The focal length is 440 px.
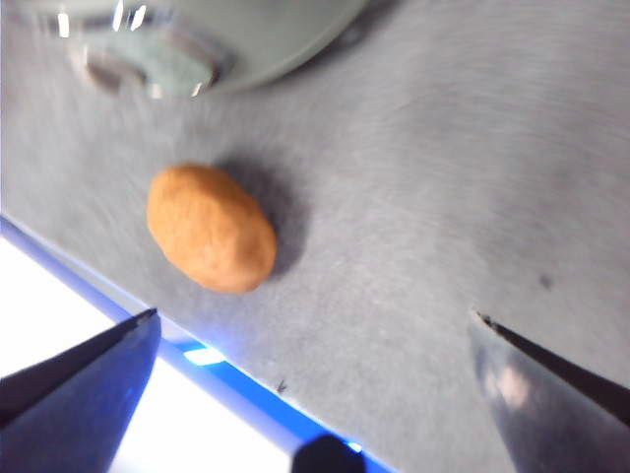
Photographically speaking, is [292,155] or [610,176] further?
[292,155]

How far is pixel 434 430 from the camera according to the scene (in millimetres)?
241

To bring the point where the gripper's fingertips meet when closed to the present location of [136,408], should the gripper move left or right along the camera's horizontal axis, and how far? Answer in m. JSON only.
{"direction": "left", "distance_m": 0.042}

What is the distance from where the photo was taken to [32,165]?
0.38 metres

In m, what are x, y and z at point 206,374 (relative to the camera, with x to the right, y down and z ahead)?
(-0.080, 0.096, 0.305)

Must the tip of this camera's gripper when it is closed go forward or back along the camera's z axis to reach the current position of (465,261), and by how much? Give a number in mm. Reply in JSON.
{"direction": "forward", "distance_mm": 107}

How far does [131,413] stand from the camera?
103 millimetres

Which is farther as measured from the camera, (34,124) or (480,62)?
(34,124)

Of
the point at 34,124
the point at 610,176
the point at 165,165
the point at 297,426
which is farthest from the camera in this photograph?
the point at 34,124

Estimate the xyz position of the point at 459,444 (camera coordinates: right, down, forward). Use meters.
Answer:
(0.072, 0.111, 0.236)

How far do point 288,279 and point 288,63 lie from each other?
12.9 centimetres

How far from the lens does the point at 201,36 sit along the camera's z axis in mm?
211

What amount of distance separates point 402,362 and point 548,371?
16.5 cm

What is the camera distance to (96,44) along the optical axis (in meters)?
0.21

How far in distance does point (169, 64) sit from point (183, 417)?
230 millimetres

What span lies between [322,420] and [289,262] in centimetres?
9.7

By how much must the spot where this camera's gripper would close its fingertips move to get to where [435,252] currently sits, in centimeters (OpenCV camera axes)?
(6.3, -1.6, 11.3)

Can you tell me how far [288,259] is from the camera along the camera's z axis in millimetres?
284

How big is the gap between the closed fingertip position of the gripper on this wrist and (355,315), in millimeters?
133

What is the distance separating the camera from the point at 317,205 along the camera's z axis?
10.95 inches

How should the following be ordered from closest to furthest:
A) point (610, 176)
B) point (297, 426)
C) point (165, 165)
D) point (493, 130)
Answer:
point (610, 176), point (493, 130), point (297, 426), point (165, 165)

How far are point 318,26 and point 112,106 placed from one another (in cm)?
20.1

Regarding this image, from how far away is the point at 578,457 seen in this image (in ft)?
0.26

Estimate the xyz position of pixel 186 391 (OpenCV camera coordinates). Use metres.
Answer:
(-0.095, 0.109, 0.311)

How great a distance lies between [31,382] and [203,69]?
7.38 inches

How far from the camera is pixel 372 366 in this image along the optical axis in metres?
0.26

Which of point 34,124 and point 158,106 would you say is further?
point 34,124
